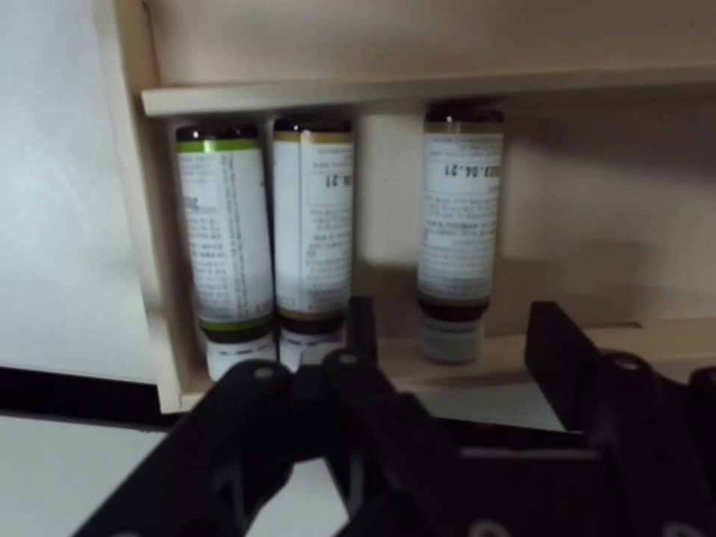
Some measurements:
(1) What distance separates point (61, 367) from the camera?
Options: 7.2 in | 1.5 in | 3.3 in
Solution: 7.2 in
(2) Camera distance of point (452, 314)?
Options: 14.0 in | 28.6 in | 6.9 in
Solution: 6.9 in
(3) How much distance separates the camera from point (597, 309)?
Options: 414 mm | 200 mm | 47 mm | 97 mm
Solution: 200 mm
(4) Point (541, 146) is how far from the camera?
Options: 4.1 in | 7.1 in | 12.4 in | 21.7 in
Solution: 7.1 in
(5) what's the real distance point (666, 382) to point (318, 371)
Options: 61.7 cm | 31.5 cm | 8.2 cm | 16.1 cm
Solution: 8.2 cm
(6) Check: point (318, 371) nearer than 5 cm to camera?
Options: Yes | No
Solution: No
